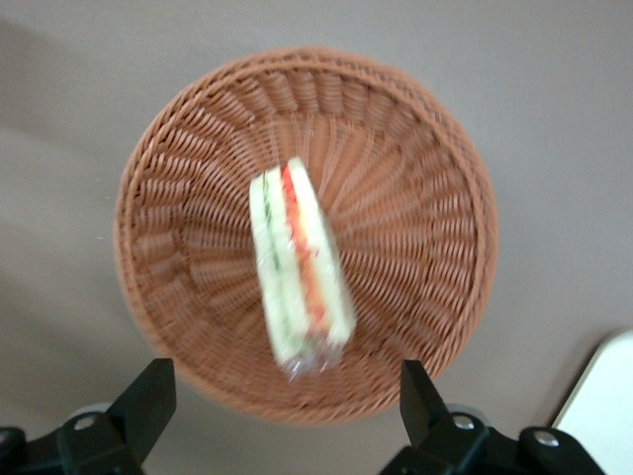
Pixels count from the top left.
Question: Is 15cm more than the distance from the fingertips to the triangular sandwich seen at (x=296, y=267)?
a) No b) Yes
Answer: b)

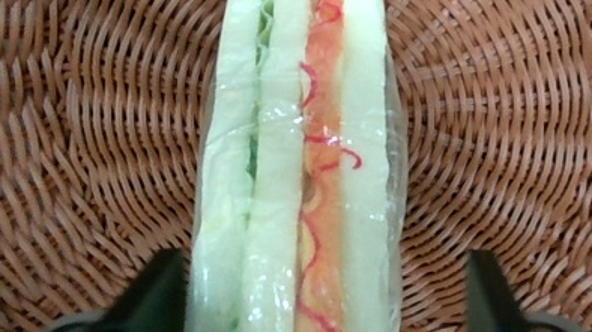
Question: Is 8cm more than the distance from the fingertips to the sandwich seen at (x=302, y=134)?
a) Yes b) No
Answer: a)

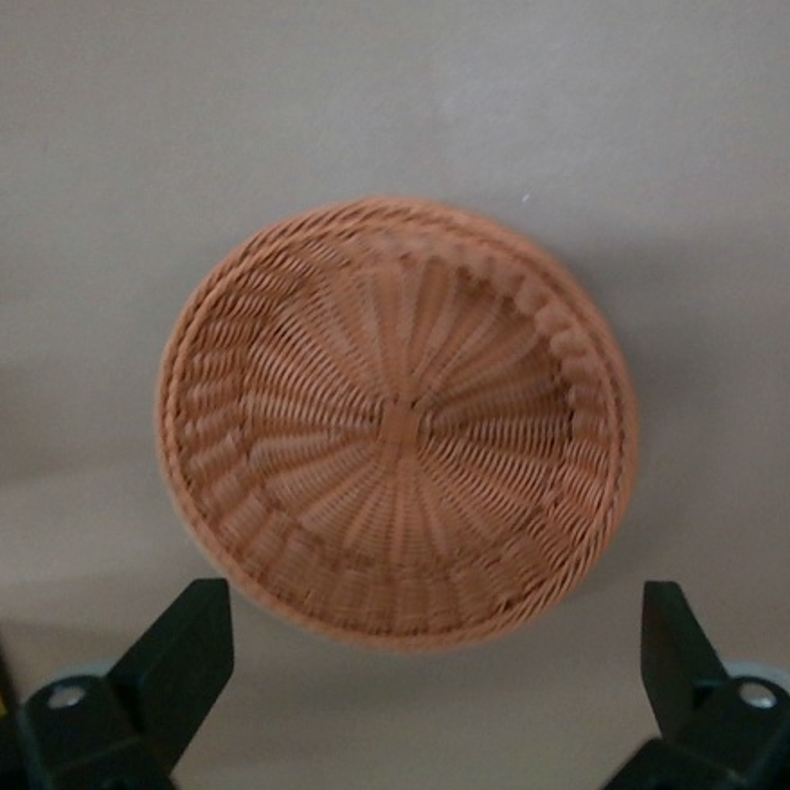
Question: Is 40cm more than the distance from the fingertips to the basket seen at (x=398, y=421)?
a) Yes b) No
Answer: a)

